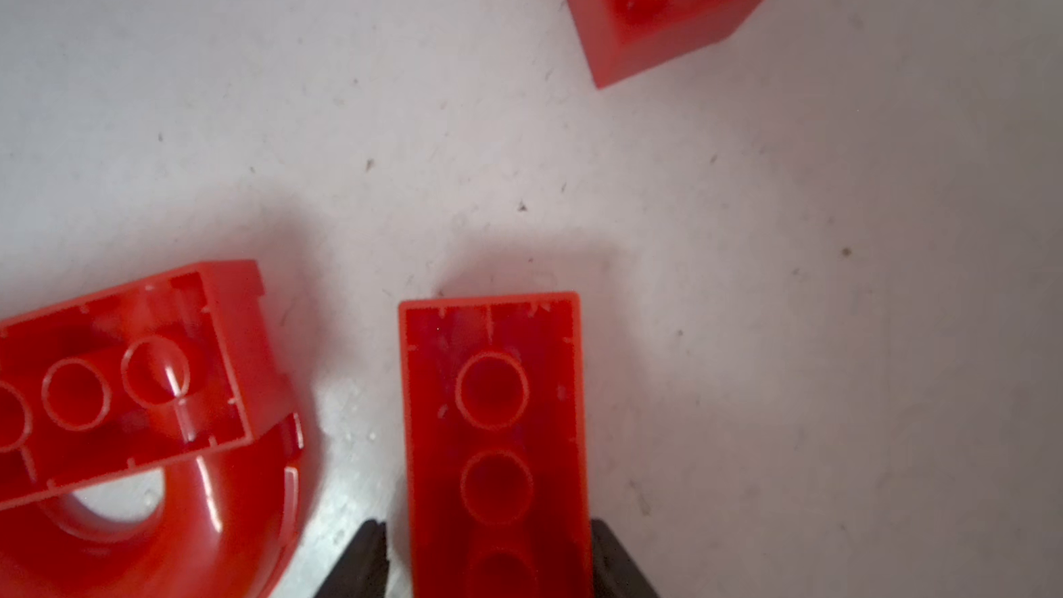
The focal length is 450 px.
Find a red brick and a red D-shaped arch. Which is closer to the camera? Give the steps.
Red brick: pixel (493, 417), depth ≈ 8.1 cm
Red D-shaped arch: pixel (84, 515), depth ≈ 10.8 cm
Depths: 8.1 < 10.8
Answer: red brick
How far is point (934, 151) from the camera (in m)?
0.099
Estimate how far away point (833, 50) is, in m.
0.100
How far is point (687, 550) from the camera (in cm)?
10.2
